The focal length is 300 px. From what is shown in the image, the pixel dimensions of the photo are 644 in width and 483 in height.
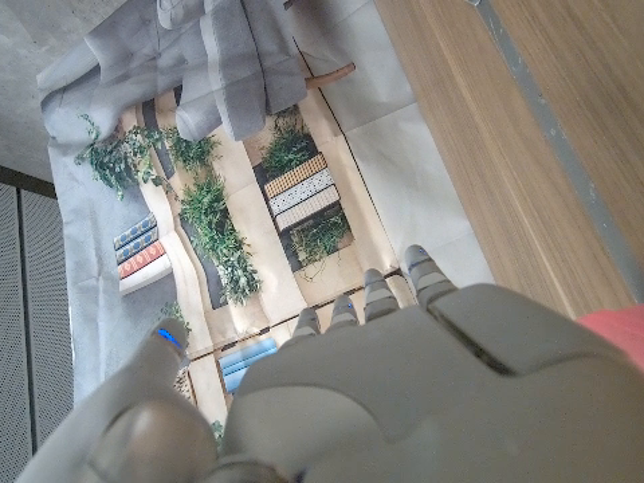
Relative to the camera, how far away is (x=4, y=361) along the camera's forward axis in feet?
3.356

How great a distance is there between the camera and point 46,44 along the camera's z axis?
0.917 metres

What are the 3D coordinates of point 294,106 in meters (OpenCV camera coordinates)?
(-0.059, -0.251, 0.612)

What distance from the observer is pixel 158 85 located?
0.706 m

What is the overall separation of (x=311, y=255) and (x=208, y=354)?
0.289m

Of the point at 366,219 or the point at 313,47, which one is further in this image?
the point at 313,47

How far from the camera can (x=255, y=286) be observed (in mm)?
596

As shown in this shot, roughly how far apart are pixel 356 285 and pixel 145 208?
51.6 cm

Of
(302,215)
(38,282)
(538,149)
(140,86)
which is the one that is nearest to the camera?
(538,149)

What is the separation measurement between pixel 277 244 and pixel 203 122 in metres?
0.297

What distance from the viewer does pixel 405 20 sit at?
492 mm

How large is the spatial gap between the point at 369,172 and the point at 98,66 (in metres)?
0.874

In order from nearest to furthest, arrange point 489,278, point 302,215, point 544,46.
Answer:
point 544,46 < point 489,278 < point 302,215

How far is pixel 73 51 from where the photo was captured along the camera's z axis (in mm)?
837

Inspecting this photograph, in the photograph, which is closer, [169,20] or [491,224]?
[491,224]

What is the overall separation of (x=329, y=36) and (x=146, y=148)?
0.466 metres

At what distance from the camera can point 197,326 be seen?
603 mm

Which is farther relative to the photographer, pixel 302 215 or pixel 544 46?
pixel 302 215

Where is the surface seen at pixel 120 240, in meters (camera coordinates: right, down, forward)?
(-0.507, -0.001, 0.692)

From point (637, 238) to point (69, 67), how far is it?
1.258m

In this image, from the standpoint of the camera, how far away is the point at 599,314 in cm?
19.9

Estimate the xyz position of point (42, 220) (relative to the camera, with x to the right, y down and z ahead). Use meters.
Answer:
(-1.428, -0.098, 1.364)

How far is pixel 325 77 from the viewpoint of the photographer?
643 mm
